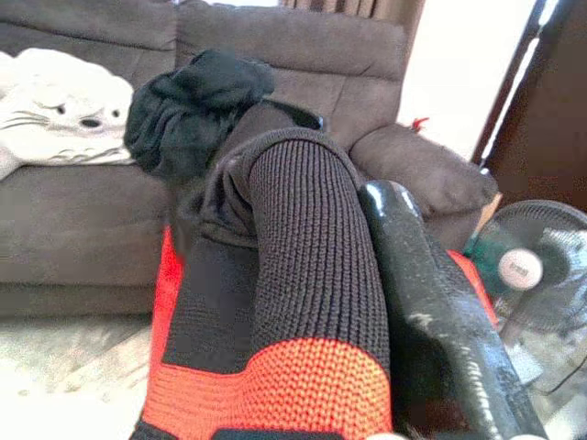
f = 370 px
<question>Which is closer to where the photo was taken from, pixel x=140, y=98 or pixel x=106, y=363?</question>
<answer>pixel x=140, y=98</answer>
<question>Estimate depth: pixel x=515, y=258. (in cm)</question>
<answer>98.1</answer>
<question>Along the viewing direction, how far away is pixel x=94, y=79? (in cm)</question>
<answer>91.7</answer>
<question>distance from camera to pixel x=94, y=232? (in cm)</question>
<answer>85.5</answer>
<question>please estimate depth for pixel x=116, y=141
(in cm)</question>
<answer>95.7</answer>
